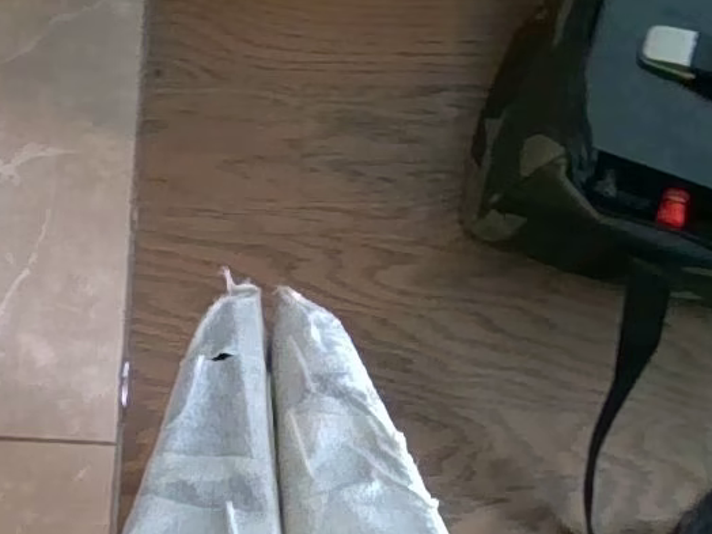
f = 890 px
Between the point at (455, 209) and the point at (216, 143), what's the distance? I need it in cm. Approximately 19.8 cm.
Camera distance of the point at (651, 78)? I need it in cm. Approximately 61.9 cm.
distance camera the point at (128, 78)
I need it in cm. Approximately 71.6 cm.
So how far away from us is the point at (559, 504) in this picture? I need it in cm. Approximately 67.5 cm.
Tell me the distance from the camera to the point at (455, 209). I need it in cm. Approximately 73.5 cm.
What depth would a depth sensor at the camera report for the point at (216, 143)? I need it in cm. Approximately 71.5 cm.
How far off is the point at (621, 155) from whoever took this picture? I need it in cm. Approximately 59.8 cm.
